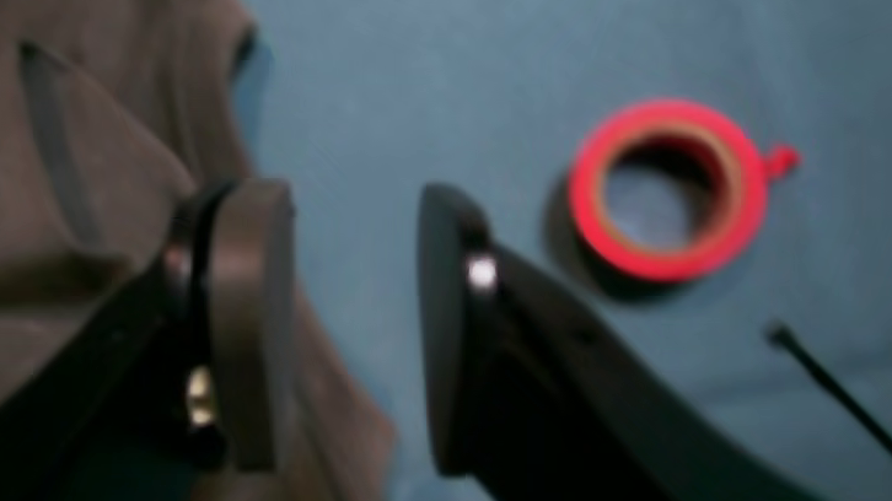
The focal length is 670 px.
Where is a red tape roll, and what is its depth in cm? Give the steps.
Pixel: (677, 127)
Endpoints: (581, 148), (755, 234)
Size in the image = √((755 - 581)² + (234 - 148)²) = 194 px
Actual size ≈ 4.8 cm
Depth = focal length · actual size / size in the image = 670 · 4.8 / 194 = 16.6 cm
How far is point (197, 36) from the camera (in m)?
0.220
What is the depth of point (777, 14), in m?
0.187
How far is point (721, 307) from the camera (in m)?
0.184
